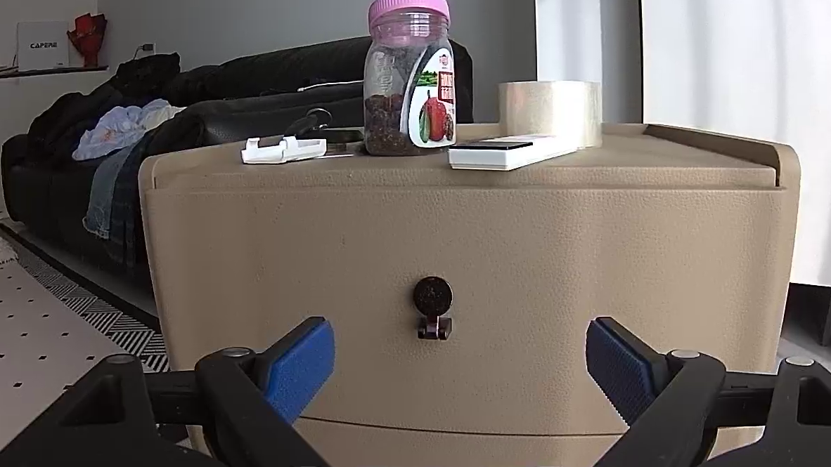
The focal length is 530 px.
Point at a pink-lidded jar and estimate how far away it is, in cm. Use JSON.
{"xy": [409, 64], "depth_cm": 36.3}
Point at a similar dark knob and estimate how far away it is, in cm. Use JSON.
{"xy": [432, 298], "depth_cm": 28.2}
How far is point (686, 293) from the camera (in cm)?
27.2
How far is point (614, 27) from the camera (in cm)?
109.8
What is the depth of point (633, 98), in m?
1.11
